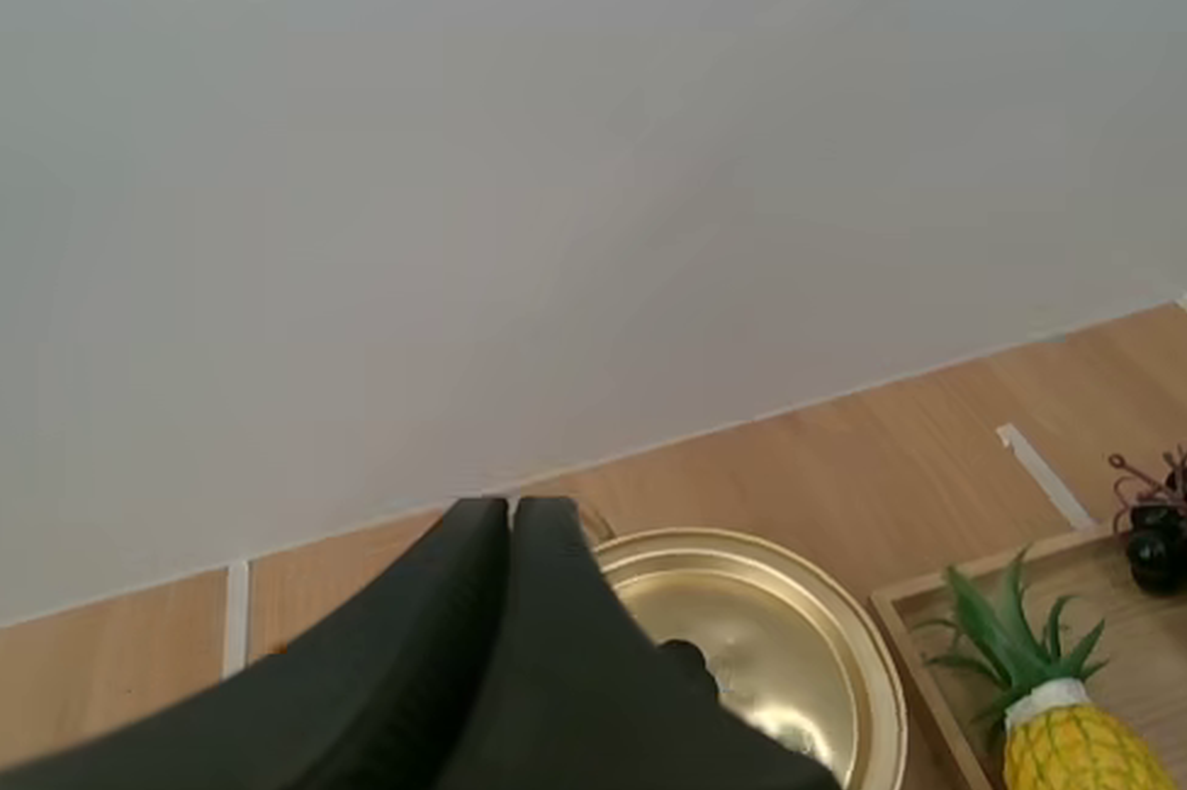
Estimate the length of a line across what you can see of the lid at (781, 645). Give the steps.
True size ≈ 13.8 cm
Opposite edges: (654, 532), (903, 753)
Size in the image = √((903 - 654)² + (753 - 532)²) = 333 px
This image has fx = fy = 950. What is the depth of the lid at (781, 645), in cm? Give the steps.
Depth = focal length · true size / size in the image = 950 · 13.8 / 333 = 39.4 cm
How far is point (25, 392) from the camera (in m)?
0.450
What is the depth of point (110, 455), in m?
0.484
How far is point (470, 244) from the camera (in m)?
0.460
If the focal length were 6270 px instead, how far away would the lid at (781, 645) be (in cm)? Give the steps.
Depth = focal length · true size / size in the image = 6270 · 13.8 / 333 = 259.8 cm
